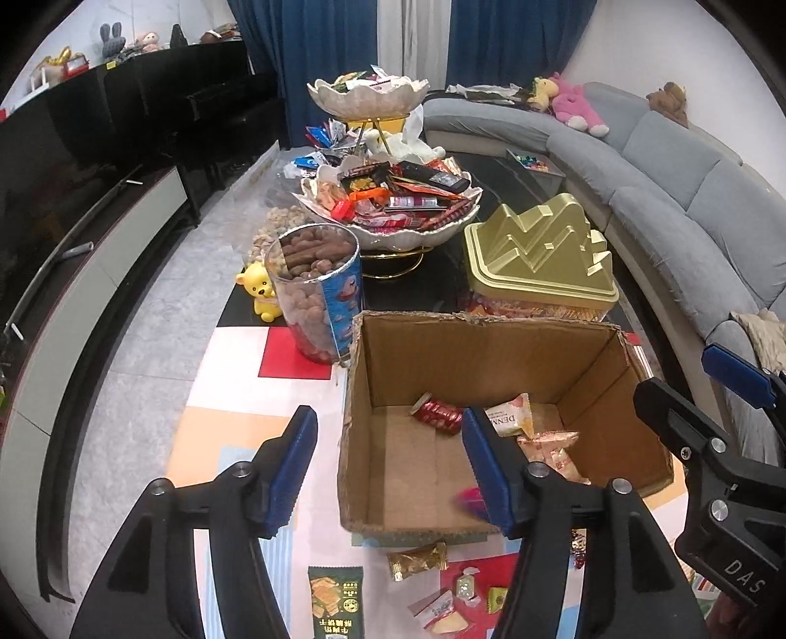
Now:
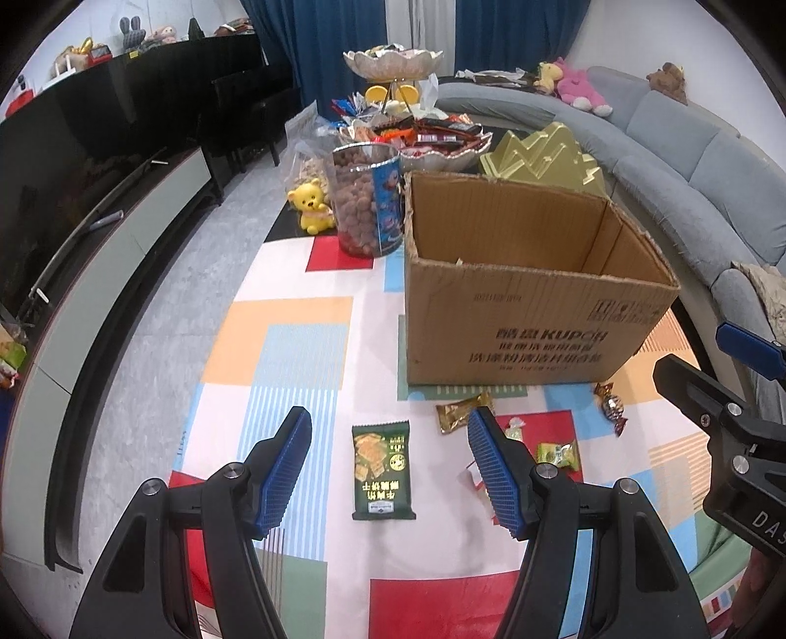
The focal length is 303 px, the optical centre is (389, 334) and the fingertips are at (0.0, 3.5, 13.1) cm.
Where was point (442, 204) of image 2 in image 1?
[405, 345]
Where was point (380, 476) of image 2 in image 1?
[335, 615]
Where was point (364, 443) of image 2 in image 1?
[319, 586]
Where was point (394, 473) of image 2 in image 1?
[347, 614]
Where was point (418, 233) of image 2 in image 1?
[376, 371]
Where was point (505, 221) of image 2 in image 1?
[484, 359]
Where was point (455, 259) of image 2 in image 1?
[417, 398]
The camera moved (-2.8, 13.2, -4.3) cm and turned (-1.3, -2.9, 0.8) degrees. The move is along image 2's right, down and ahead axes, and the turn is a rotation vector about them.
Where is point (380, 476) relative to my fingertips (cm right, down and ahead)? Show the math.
In image 1: (335, 615)
Lens distortion: too large to triangulate
Depth by eye ≈ 23.2 cm
Right of the camera ≈ -0.7 cm
Down from the camera ≈ 11.7 cm
From the fingertips = (right, down, depth) − fingertips = (-0.7, 11.7, 23.2) − (0.0, 3.5, 13.1) = (-0.7, 8.2, 10.1) cm
Between the fingers? no
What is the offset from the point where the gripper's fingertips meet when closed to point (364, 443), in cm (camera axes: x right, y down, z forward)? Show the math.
In image 1: (319, 586)
Lens distortion: too large to triangulate
Depth by eye ≈ 25.1 cm
Right of the camera ≈ -2.2 cm
Down from the camera ≈ 9.4 cm
From the fingertips = (right, down, depth) − fingertips = (-2.2, 9.4, 25.1) − (0.0, 3.5, 13.1) = (-2.2, 5.9, 12.0) cm
Between the fingers? no
